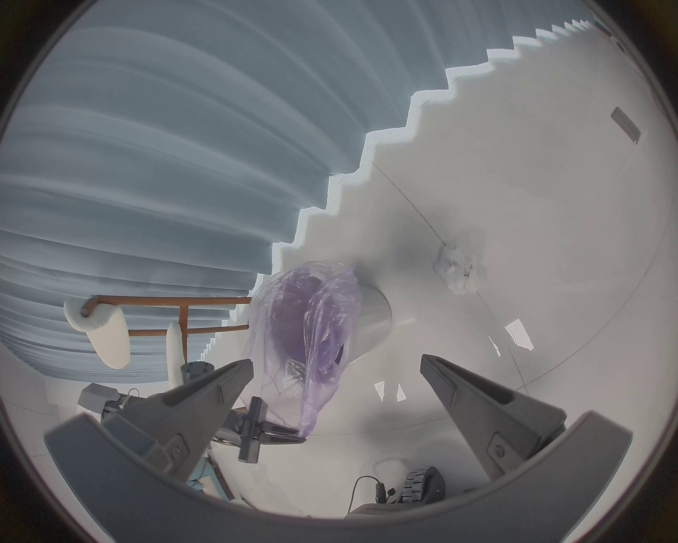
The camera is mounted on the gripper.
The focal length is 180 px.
(1) Any idea how far the surface at (338, 154) is from the surface at (439, 346)?
Solution: About 58.9 cm.
(2) Depth of the surface at (214, 152) from the viewer?
Solution: About 32.3 cm from the camera.
(3) Determine whether the surface at (457, 322) is positioned at a distance of less than 21 cm from the camera. (Y/N)
Solution: N.
(4) the surface at (478, 251) further than 20 cm from cam
(Y/N)
Solution: Y.
(5) Is the surface at (338, 154) farther from the camera than the surface at (439, 346)? (Y/N)
Solution: Y.
(6) Estimate the distance between the camera and the surface at (446, 137).
Solution: Roughly 38.2 cm from the viewpoint.
